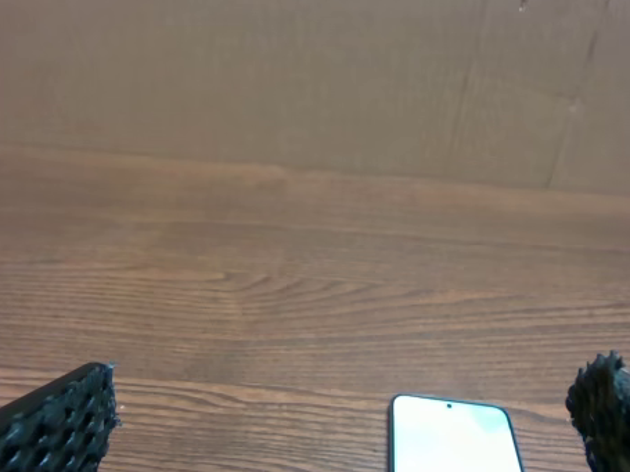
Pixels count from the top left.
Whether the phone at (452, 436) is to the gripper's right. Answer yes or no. Yes
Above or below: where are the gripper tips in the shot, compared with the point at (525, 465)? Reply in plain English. In the shot, the gripper tips are above the point at (525, 465).
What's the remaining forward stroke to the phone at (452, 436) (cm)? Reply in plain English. The remaining forward travel before the fingers are even with the phone at (452, 436) is 11.7 centimeters.
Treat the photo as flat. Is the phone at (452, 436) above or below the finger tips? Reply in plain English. The phone at (452, 436) appears below the finger tips in the photo.
